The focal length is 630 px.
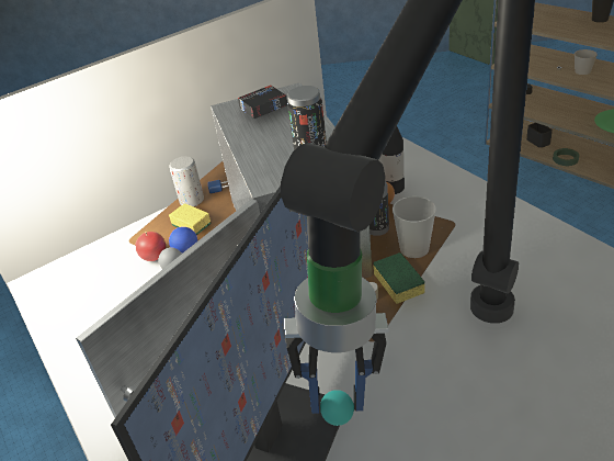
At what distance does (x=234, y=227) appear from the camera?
3.642 ft

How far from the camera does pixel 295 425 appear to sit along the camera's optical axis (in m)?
1.09

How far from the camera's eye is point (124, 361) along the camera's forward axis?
100.2cm

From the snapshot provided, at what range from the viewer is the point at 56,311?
138.2 centimetres

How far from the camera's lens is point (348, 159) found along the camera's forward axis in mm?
512

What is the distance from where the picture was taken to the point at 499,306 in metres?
1.21

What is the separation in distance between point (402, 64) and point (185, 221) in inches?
41.24

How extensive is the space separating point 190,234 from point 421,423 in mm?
668

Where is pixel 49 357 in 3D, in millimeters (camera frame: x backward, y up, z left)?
(-1279, -260, 528)

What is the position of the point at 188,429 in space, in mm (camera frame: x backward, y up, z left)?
(-761, -239, 143)

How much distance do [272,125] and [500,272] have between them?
0.55 metres

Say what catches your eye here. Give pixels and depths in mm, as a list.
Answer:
- can (186, 181): 1572 mm
- cup (413, 232): 1331 mm
- monitor (230, 392): 855 mm
- sponge (190, 218): 1533 mm

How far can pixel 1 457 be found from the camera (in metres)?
1.91

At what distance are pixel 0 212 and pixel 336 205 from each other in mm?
1349

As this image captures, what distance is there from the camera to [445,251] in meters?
1.40
